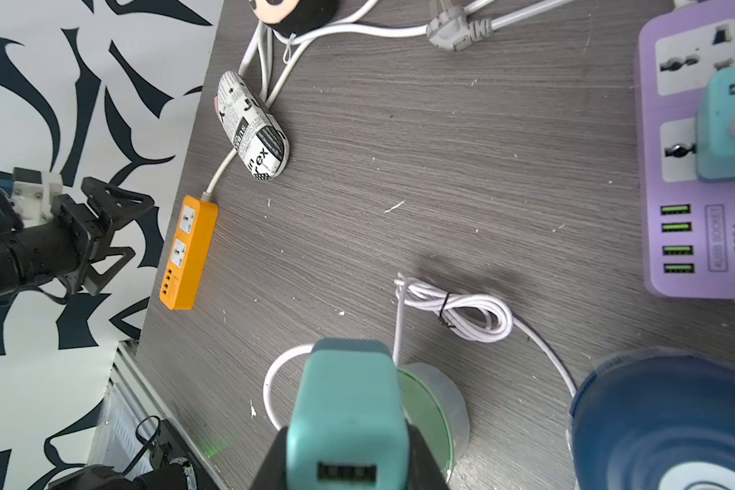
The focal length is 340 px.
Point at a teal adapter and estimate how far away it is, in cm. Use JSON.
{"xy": [341, 383], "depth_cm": 8.5}
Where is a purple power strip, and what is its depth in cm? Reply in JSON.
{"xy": [710, 235], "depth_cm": 18.4}
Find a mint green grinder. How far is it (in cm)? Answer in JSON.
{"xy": [428, 411], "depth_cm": 22.2}
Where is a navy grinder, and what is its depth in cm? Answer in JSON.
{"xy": [710, 442], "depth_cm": 12.2}
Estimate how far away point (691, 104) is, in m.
0.195
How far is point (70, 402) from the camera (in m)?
0.622
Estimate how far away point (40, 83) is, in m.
0.470
